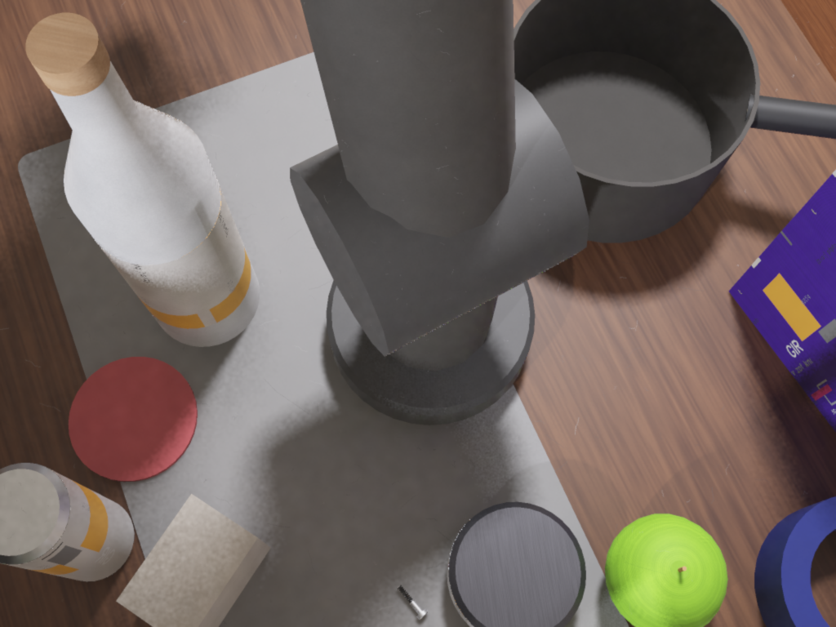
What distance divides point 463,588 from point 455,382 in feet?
0.425

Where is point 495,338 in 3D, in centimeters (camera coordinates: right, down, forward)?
(5.2, 1.7, 63.8)

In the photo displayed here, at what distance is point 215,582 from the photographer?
0.563m

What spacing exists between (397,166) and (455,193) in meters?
0.033

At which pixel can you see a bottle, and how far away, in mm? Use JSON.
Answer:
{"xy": [145, 191], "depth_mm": 477}

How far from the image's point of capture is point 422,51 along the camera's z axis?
1.138 ft

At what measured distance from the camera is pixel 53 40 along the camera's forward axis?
40.0cm

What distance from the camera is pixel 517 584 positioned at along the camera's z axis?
0.585 m

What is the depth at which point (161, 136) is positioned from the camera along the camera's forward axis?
47.4 cm

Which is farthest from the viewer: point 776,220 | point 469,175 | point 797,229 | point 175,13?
point 175,13

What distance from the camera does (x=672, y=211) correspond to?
0.665m

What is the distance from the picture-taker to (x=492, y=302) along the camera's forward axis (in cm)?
55.9

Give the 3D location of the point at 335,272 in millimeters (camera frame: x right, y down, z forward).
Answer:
(-44, -22, 515)

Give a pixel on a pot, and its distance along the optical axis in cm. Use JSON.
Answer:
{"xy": [649, 102], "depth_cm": 73.7}

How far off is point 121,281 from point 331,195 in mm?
299

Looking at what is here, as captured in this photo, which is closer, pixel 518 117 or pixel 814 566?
pixel 518 117

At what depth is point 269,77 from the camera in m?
0.744

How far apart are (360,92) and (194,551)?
0.319 m

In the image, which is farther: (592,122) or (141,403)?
(592,122)
